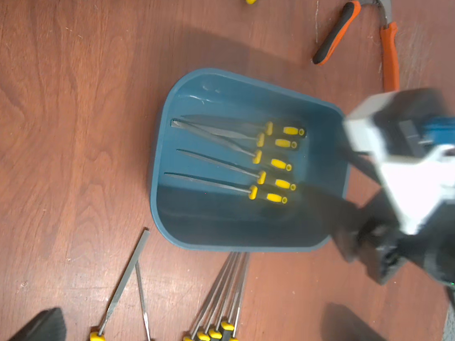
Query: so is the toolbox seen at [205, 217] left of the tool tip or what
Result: no
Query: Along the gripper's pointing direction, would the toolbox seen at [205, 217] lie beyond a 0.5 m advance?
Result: no
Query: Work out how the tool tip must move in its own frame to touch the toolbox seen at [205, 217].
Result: right: 0.013 m, down: 0.127 m, forward: 0.212 m
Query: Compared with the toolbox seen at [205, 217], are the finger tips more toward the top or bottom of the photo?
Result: bottom
